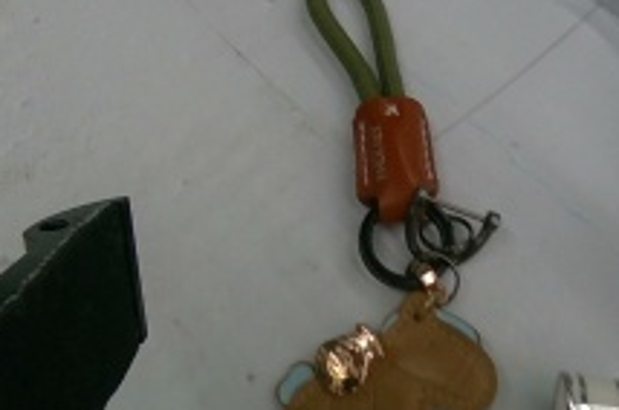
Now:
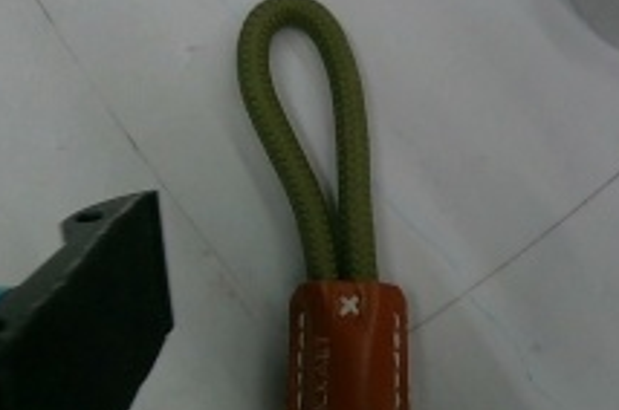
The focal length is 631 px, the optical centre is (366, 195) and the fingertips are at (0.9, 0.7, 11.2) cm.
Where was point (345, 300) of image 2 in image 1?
[388, 106]
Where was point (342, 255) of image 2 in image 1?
[383, 90]
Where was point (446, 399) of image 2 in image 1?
[459, 177]
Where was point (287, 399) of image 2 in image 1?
[357, 174]
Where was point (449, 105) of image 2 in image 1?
[440, 16]
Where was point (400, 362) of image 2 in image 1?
[427, 145]
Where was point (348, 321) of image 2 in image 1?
[392, 119]
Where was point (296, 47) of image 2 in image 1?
out of view
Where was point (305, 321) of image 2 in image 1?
[364, 126]
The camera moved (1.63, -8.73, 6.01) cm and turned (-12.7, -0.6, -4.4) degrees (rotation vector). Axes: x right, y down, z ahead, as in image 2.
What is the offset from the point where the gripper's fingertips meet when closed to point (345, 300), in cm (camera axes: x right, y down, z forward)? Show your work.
Match in image 1: (388, 106)
Lens distortion: small
With the camera's turn undone = (388, 106) rotated by (12.7, 0.6, 4.4) degrees = (409, -41)
Parallax in y = -41 - 300 = -341 px
Pixels from centre = -41 - 195 = -236 px
Depth = (focal length * move down - pixels from centre * move ahead) / parallax = (631 * (-8.73) - (-236) * 6.01) / (-341) = (-5508.63 - (-1418.36)) / (-341) = -4090.27 / (-341) = 12.0 cm
Right of the camera = (x - centre x) * depth / focal length = (345 - 366) * 12.0 / 631 = -0.4 cm
Down from the camera = (y - centre y) * depth / focal length = (300 - 195) * 12.0 / 631 = 2.0 cm
Offset = (right, down, depth) - fingertips = (-0.4, 2.0, 12.0) - (0.9, 0.7, 11.2) = (-1.3, 1.3, 0.8) cm
If I closed now, would that point be between the fingertips? maybe
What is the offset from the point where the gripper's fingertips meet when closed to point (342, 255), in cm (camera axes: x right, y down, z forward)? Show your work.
Match in image 1: (383, 90)
Lens distortion: small
With the camera's turn undone = (383, 90) rotated by (12.7, 0.6, 4.4) degrees = (405, -60)
Parallax in y = -60 - 255 = -315 px
Pixels from centre = -60 - 195 = -255 px
Depth = (focal length * move down - pixels from centre * move ahead) / parallax = (631 * (-8.73) - (-255) * 6.01) / (-315) = (-5508.63 - (-1532.55)) / (-315) = -3976.08 / (-315) = 12.6 cm
Right of the camera = (x - centre x) * depth / focal length = (342 - 366) * 12.6 / 631 = -0.5 cm
Down from the camera = (y - centre y) * depth / focal length = (255 - 195) * 12.6 / 631 = 1.2 cm
Offset = (right, down, depth) - fingertips = (-0.5, 1.2, 12.6) - (0.9, 0.7, 11.2) = (-1.4, 0.5, 1.4) cm
If I closed now, would that point be between the fingertips? maybe
